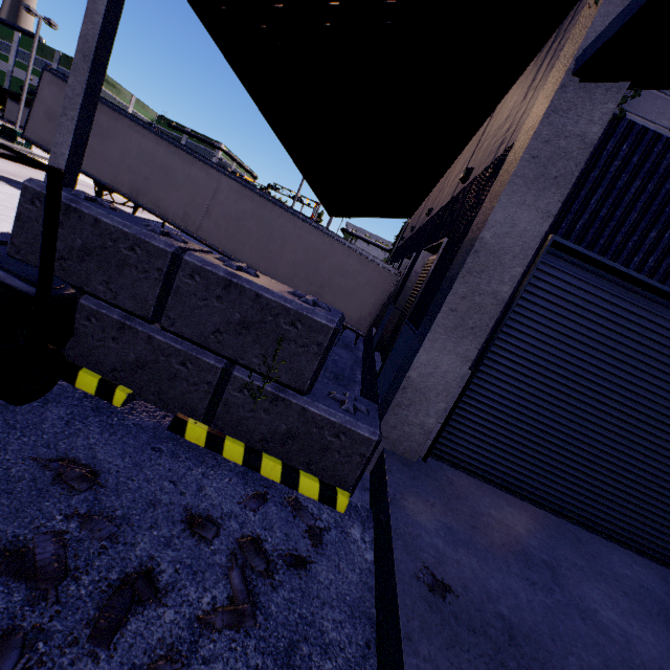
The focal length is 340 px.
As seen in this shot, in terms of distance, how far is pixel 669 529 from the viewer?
16.4ft

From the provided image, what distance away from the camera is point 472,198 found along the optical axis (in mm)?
6637

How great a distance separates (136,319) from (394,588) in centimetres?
383

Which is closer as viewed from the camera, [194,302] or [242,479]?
[242,479]

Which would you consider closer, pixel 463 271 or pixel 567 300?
pixel 463 271

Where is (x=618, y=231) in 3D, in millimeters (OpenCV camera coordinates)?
(3536, -1288, 4184)

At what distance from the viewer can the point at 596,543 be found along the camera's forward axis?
4.84m

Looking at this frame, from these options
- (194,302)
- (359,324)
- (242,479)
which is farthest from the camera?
(359,324)

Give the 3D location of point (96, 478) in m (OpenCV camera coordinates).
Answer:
(-2.01, 1.22, 2.83)

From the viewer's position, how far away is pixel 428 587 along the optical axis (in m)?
2.77

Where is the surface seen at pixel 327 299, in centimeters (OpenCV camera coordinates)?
(-30, -135, 1287)

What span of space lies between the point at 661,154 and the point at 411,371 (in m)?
3.92

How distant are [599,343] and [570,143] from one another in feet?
8.58

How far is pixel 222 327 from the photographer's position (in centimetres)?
385

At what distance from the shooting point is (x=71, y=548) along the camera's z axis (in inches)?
89.6

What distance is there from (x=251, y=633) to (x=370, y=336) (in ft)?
41.6

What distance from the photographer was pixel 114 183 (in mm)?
12852

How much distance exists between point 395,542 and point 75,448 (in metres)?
3.03

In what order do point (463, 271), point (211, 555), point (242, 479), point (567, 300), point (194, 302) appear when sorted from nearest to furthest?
point (211, 555), point (242, 479), point (194, 302), point (463, 271), point (567, 300)

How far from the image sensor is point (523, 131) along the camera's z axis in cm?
436

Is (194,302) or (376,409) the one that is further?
(376,409)

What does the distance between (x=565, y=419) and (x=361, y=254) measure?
8.99 m

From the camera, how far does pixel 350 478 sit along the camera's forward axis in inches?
159
